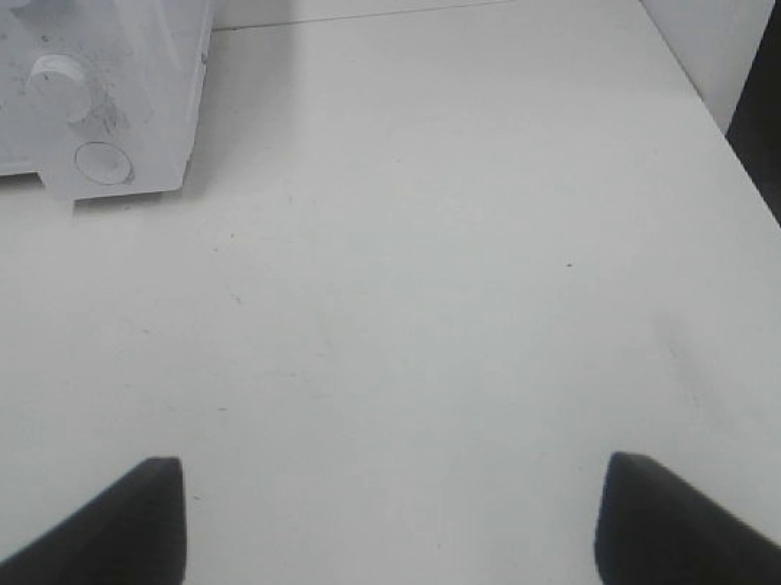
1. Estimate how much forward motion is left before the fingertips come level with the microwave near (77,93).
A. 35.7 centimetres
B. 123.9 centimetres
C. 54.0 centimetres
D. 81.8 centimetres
A. 35.7 centimetres
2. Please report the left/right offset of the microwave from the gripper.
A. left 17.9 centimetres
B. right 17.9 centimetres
A. left 17.9 centimetres
